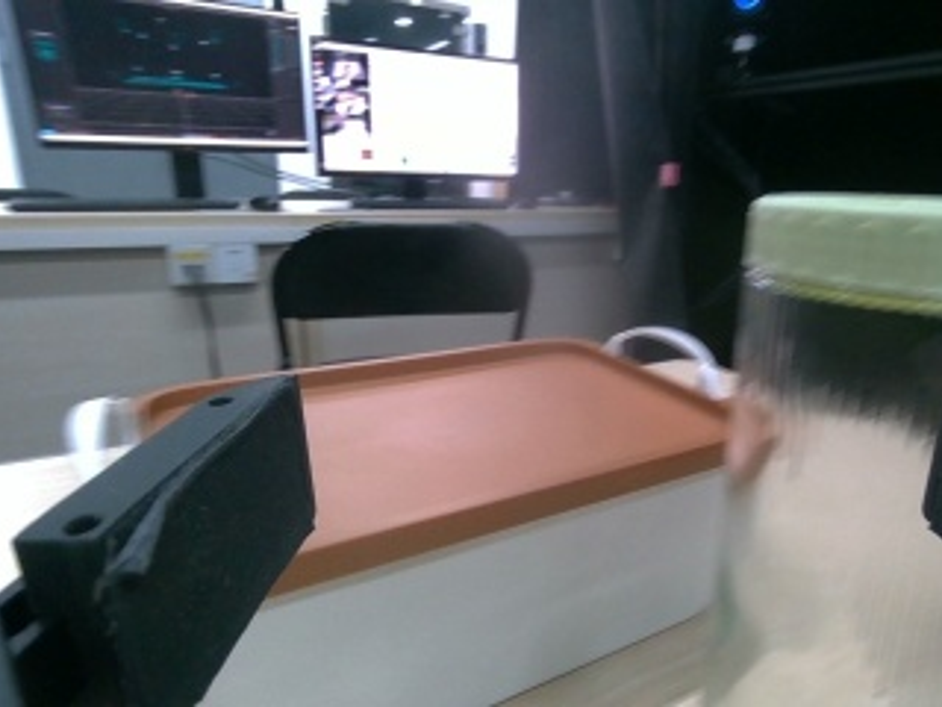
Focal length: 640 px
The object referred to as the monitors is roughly 0.57 m long.
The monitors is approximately 0.33 m in width.
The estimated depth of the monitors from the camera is 1.79 m.
